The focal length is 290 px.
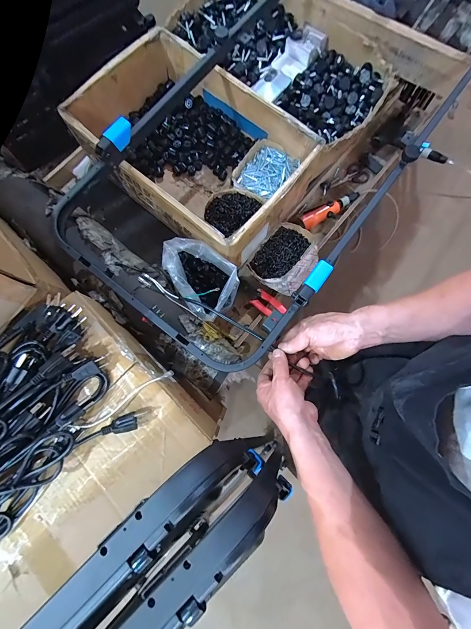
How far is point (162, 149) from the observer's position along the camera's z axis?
79.8 cm

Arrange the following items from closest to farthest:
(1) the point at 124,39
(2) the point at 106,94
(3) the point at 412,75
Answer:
(2) the point at 106,94 < (3) the point at 412,75 < (1) the point at 124,39

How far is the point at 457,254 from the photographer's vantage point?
168.5 centimetres

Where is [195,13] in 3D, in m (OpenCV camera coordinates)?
(-0.116, -0.863, 0.822)

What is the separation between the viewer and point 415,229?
5.120 feet

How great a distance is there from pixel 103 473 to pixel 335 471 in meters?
0.335

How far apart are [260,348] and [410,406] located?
249 mm

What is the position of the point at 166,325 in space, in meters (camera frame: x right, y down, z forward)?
(-0.122, 0.020, 0.510)

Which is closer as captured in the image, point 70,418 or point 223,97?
point 70,418

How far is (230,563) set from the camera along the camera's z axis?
1.049 ft

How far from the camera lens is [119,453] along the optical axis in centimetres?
43.7

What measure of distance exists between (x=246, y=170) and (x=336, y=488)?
719 mm

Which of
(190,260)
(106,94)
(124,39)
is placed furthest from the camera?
(124,39)

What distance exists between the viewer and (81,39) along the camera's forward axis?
1.493 meters

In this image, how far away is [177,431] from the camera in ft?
1.444

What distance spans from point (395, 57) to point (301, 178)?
0.519 meters

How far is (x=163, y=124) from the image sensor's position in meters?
0.788

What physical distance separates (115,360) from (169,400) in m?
0.106

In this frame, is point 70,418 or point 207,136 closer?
point 70,418

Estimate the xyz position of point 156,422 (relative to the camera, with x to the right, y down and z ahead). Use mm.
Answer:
(-121, 166, 441)

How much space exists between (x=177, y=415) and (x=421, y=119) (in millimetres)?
1156

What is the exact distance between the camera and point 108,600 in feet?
1.020

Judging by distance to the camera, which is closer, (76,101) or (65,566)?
(65,566)
